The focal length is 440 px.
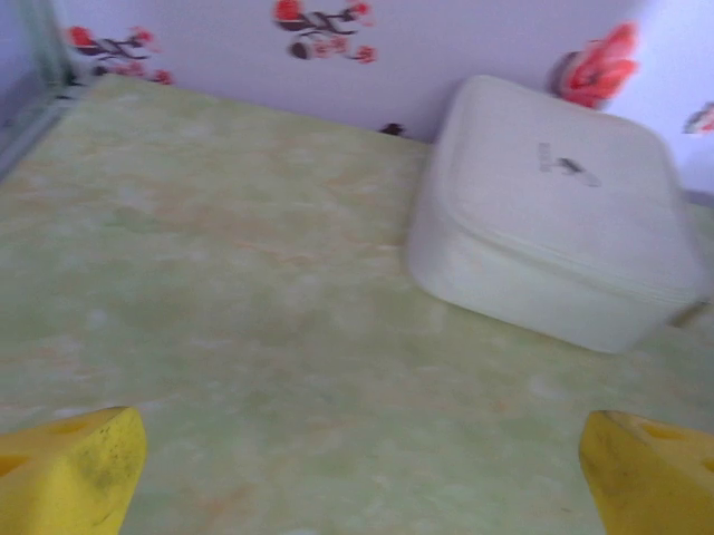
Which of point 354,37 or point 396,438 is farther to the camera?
point 354,37

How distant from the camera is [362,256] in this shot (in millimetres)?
403

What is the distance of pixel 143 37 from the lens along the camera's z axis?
0.487 meters

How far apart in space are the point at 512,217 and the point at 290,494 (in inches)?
9.87

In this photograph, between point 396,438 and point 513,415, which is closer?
point 396,438

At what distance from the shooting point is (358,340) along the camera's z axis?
1.144 feet

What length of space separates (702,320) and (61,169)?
0.639m

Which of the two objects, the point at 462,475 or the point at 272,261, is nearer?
the point at 462,475

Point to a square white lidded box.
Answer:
(558,223)

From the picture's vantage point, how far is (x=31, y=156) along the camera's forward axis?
40.1cm

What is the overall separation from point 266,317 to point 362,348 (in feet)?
0.260

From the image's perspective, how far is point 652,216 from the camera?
37.7 centimetres

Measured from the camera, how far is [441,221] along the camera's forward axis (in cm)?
33.9

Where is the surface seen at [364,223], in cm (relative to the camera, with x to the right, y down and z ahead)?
(0.7, -4.3, 43.1)

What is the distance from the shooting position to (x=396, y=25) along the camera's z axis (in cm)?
46.0

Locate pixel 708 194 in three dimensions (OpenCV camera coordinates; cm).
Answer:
(47.9, -9.9, 59.1)

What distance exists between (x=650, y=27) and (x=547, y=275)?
318mm

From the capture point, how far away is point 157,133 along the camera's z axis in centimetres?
45.5
